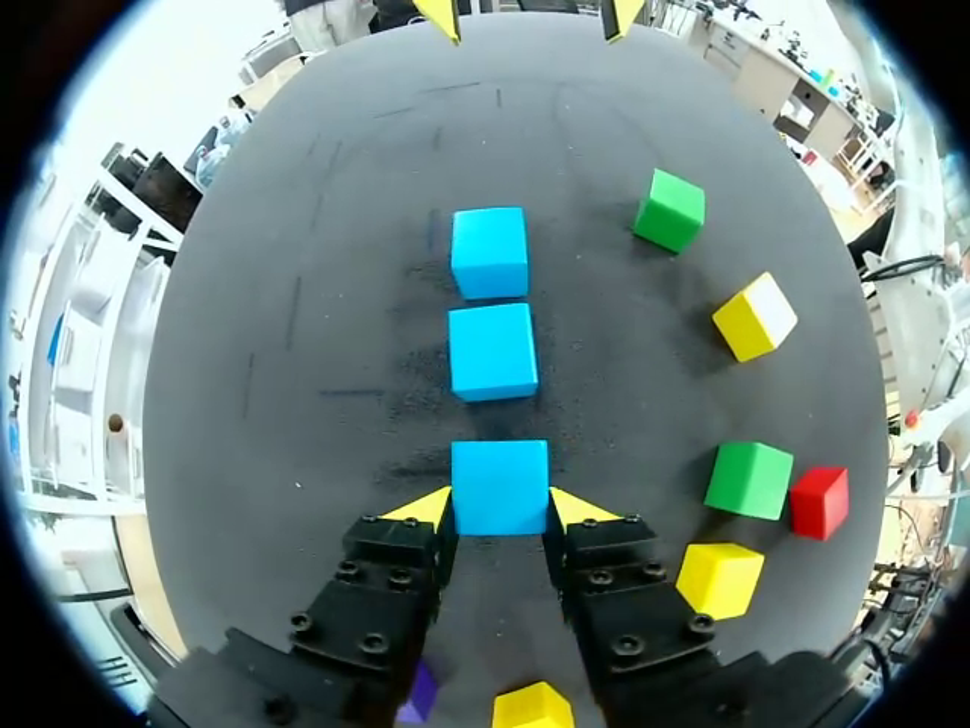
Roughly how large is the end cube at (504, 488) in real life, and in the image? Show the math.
Actual span ≈ 3.2 cm
Endpoints: (452, 488), (549, 488)
Span in the image = 549 − 452 = 97 px
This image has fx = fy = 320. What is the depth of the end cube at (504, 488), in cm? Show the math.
Depth = focal length × actual span ÷ span in the image = 320 × 3.2 ÷ 97 = 10.6 cm
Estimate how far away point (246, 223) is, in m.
0.18
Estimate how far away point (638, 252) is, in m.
0.15
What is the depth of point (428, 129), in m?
0.18
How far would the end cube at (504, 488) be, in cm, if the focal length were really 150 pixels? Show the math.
Depth = focal length × actual span ÷ span in the image = 150 × 3.2 ÷ 97 = 4.9 cm
